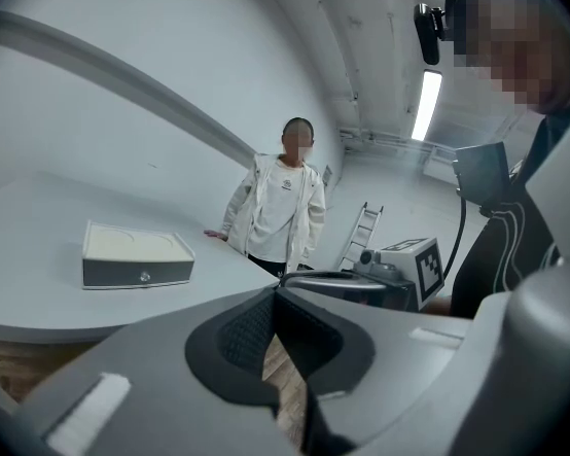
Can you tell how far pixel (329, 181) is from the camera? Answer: Roughly 286.7 cm.
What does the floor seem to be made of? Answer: Wood or a wood-look material
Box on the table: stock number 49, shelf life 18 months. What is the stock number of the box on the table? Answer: 49
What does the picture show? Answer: A wide-angle view past a dark gripper shows a person in a white jacket standing by a white table with a box on it, while another person stands close by on the right.
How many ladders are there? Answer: One
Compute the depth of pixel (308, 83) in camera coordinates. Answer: Roughly 142.8 cm.
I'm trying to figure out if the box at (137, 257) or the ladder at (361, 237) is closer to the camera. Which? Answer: The box.
